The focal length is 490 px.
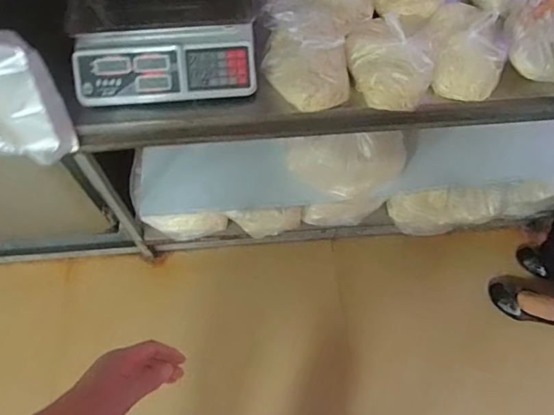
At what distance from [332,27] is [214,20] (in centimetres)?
22.6

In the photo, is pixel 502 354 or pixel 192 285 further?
pixel 192 285

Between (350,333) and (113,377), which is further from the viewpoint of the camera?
(350,333)

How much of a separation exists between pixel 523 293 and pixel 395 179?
516 millimetres

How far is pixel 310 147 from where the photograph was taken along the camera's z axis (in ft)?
3.657

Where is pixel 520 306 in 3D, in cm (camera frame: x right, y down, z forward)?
(67.4, 27.1, 139.3)

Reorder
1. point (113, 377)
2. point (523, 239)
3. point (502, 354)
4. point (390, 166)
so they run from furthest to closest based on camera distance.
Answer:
point (523, 239), point (502, 354), point (390, 166), point (113, 377)

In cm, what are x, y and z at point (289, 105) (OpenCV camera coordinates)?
(2.5, -19.9, 94.5)

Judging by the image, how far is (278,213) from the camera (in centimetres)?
130.1

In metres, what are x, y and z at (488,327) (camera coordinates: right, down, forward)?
(0.588, 0.330, 1.399)

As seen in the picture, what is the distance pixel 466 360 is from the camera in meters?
1.374

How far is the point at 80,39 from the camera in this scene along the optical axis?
34.42 inches

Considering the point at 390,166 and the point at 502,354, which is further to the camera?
the point at 502,354

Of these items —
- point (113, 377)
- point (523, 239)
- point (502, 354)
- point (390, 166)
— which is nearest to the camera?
point (113, 377)

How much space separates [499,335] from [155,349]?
3.729ft

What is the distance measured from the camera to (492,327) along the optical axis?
139.5 centimetres

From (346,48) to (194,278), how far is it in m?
0.869

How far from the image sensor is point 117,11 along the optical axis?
91.8 centimetres

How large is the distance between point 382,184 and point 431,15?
444mm

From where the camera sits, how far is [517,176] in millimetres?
1262

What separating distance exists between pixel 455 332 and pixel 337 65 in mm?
879

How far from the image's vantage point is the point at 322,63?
906 millimetres

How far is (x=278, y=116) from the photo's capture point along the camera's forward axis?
95.4cm
